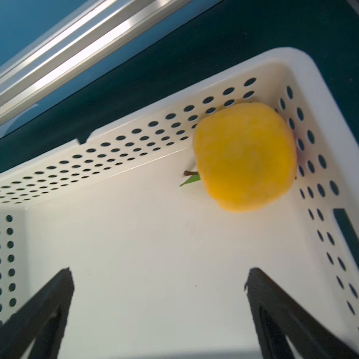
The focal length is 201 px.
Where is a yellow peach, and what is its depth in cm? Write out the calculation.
Position in the image: (245, 159)
Opposite edges: (228, 107), (265, 205)
Apparent size = √((265 - 228)² + (205 - 107)²) = 105 px
Actual size ≈ 7.0 cm
Distance from the camera = focal length · actual size / apparent size = 201 · 7.0 / 105 = 13.4 cm
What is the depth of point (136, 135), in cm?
16.8
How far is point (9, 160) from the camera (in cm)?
30.0
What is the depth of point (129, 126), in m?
0.155
